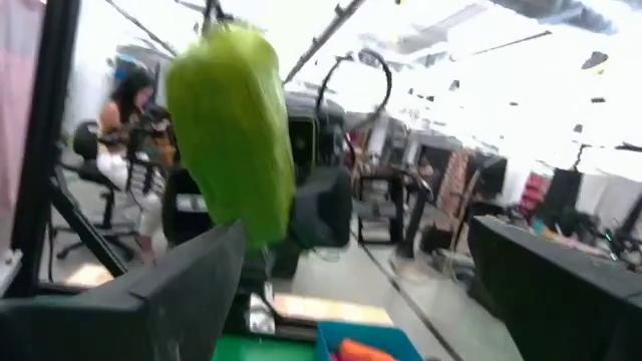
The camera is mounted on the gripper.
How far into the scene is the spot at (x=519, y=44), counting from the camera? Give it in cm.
405.5 centimetres
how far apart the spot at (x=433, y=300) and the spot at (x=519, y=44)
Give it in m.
3.331 metres
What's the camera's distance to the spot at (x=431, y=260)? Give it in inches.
166.6 inches
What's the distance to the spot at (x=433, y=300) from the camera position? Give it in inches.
121.0 inches
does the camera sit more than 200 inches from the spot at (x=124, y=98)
no
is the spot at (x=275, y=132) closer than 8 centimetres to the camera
no
